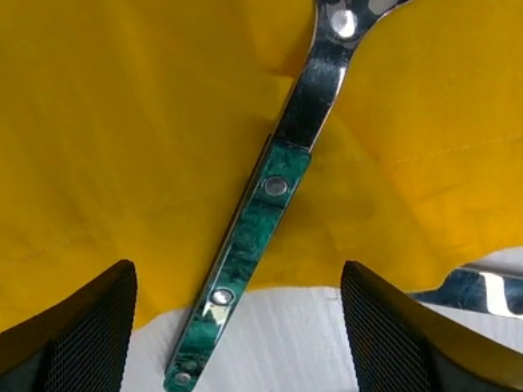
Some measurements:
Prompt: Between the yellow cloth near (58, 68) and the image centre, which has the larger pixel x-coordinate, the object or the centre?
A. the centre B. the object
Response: A

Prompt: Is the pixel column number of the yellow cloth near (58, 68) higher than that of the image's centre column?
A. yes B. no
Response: B

